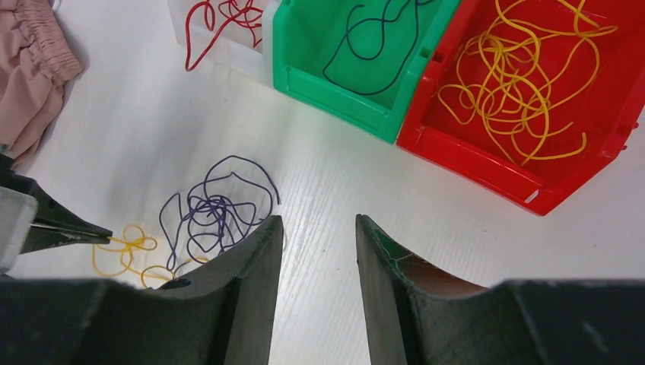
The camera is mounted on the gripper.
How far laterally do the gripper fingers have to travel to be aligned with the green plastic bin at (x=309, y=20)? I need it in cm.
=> left by 0.8 cm
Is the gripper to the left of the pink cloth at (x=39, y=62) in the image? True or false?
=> false
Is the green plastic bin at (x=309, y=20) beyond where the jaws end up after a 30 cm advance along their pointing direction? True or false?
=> false
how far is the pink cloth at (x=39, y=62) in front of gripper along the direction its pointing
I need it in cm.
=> 26.2 cm
